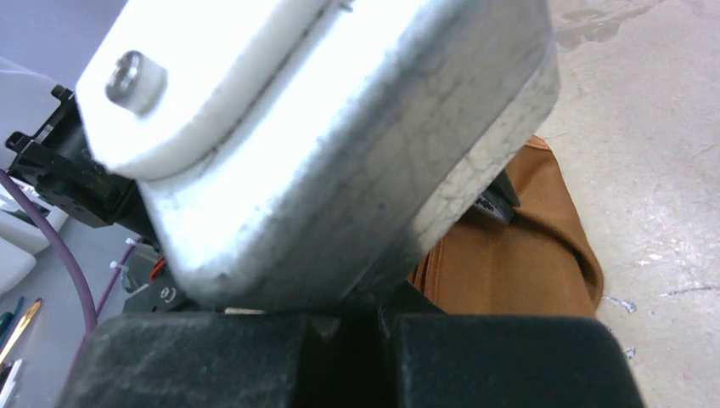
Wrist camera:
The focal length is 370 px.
Depth to the surface at (655, 372), please. I need it in centimeters.

That's 13.7 cm.

Depth to the surface at (640, 382), please. I need it in centimeters.

That's 13.8 cm.

Depth to the surface at (688, 369), please. I need it in centimeters.

That's 13.3 cm.

Depth to the surface at (677, 143), please. I need it in centimeters.

That's 17.6 cm.

Depth to the surface at (611, 293), please. I need it in centimeters.

That's 15.8 cm.

Depth to the surface at (480, 254), please. I need it in centimeters.

That's 18.8 cm.

Checking: how far is the surface at (587, 50) from my camera right now? I need it in centimeters.

The depth is 23.5 cm.

